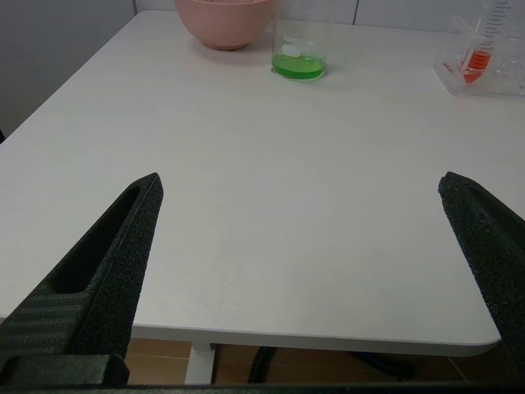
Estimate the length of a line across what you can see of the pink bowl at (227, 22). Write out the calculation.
Physical size ≈ 11.6 cm
Edge pixels: (184, 25), (266, 25)
Apparent size = 266 − 184 = 82 px
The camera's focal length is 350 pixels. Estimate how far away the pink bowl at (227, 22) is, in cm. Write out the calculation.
Distance from the camera = focal length × physical size ÷ apparent size = 350 × 11.6 ÷ 82 = 49.5 cm
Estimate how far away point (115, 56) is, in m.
0.486
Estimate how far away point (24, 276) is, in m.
0.240
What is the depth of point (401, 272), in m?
0.259
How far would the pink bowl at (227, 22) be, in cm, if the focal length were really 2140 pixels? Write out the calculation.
Distance from the camera = focal length × physical size ÷ apparent size = 2140 × 11.6 ÷ 82 = 302.7 cm
